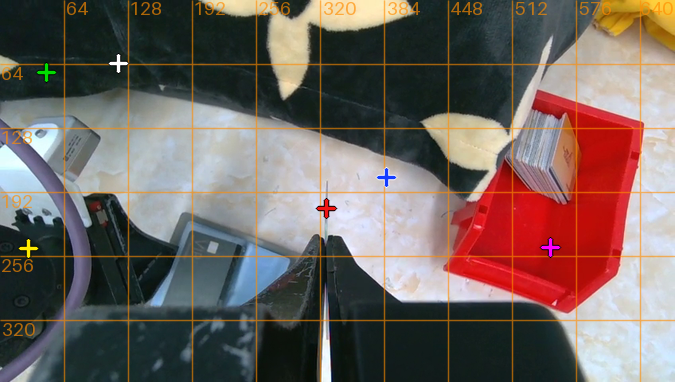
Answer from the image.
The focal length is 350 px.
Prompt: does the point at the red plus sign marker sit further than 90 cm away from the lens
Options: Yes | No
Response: No

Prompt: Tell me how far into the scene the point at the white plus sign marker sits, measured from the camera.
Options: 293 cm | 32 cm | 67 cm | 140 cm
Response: 32 cm

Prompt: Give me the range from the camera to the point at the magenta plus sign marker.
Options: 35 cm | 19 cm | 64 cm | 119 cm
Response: 35 cm

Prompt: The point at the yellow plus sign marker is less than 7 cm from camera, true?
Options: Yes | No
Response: No

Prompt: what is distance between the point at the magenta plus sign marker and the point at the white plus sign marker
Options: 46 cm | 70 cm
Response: 46 cm

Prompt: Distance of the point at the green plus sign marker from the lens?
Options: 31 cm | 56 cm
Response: 31 cm

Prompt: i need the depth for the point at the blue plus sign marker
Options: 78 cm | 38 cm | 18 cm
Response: 38 cm

